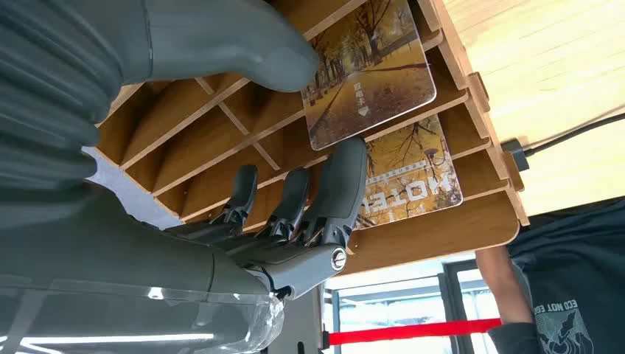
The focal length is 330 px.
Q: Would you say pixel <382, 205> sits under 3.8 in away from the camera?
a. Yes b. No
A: b
